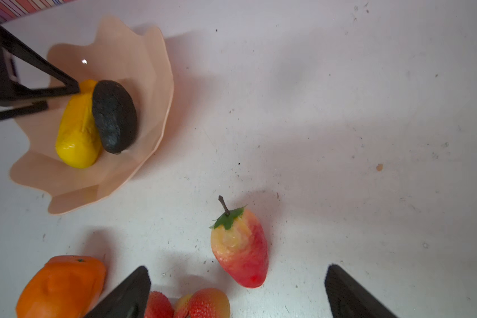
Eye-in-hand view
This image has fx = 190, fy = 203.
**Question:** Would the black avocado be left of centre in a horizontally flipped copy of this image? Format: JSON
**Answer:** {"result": "no"}

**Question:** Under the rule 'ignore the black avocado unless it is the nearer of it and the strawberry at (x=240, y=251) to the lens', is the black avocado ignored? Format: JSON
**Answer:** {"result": "yes"}

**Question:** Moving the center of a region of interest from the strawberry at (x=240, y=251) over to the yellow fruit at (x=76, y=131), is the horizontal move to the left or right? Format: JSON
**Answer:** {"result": "left"}

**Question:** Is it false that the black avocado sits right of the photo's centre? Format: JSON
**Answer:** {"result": "yes"}

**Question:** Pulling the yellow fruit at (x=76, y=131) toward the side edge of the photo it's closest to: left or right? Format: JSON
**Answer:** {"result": "left"}

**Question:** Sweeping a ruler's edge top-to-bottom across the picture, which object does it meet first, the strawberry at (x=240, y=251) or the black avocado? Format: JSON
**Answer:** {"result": "the black avocado"}

